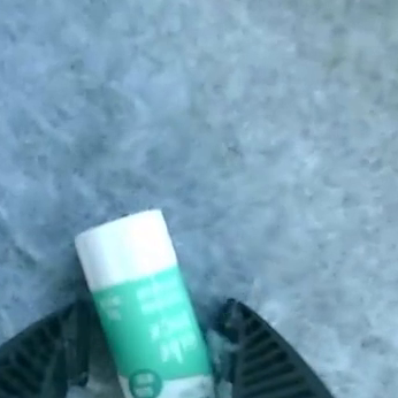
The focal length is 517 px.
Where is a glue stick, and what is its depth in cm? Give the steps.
Pixel: (152, 346)
Edge pixels: (117, 374), (207, 344)
Span in pixels = √((207 − 117)² + (374 − 344)²) = 95 px
True span ≈ 2.1 cm
Depth = focal length × true span ÷ span in pixels = 517 × 2.1 ÷ 95 = 11.4 cm
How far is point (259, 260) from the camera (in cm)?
12.5
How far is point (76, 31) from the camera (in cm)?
12.8
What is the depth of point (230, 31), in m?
0.132
